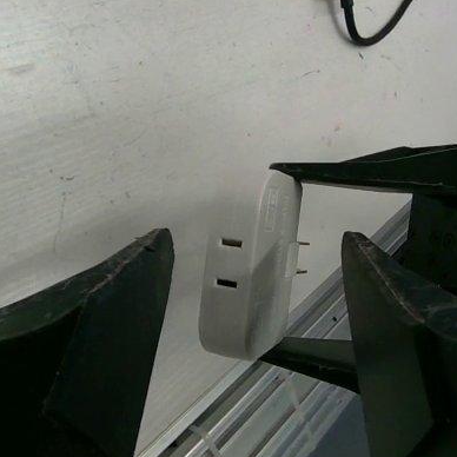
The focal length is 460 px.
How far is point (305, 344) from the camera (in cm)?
18.4
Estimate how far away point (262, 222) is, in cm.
14.9
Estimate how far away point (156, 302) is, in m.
0.128
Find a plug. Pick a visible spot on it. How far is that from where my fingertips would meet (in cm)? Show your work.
Where the fingertips would meet: pixel (256, 241), depth ≈ 14.9 cm
Plug: pixel (253, 246), depth ≈ 14.6 cm
Ahead = object depth - fingertip depth = 14.6 - 14.9 = -0.3 cm
Right of the fingertips ≈ -0.1 cm
Down from the fingertips ≈ 0.1 cm
Distance = √(ahead² + right² + down²) = √((-0.3)² + (-0.1)² + 0.1²) = 0.3 cm
